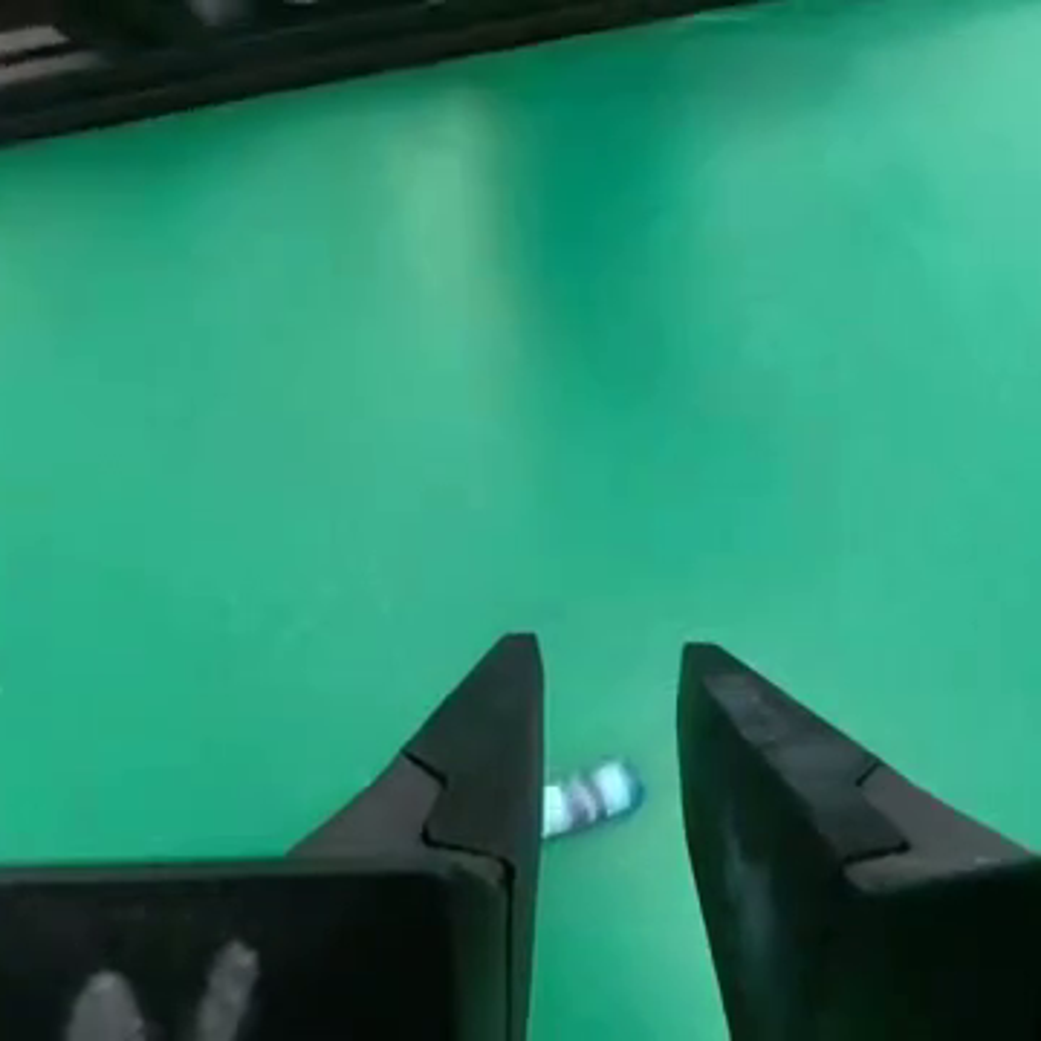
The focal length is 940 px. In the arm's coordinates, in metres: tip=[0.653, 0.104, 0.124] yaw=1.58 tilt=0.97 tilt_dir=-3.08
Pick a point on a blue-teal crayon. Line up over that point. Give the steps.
Blue-teal crayon: pixel (591, 802)
Where the gripper would land: (614, 862)
Gap right in the picture ≈ -0.004 m
Gap up in the picture ≈ 0.010 m
Picture right, in the arm's axes = (cos(yaw), sin(yaw)) = (cos(1.58), sin(1.58)) = (-0.009, 1.000)
Picture up, in the arm's axes = (-sin(yaw), cos(yaw)) = (-1.000, -0.009)
Move = gap right × picture right + gap up × picture up = -0.004 × (-0.009, 1.000) + 0.010 × (-1.000, -0.009) = (-0.010, -0.004) m
New position = tip + move = (0.653, 0.104) + (-0.010, -0.004) = (0.643, 0.100) m
Distance to move = √((-0.010)² + (-0.004)²) = 0.011 m
Lined up already (within 0.02 m)? 0.011 < 0.02, so yes
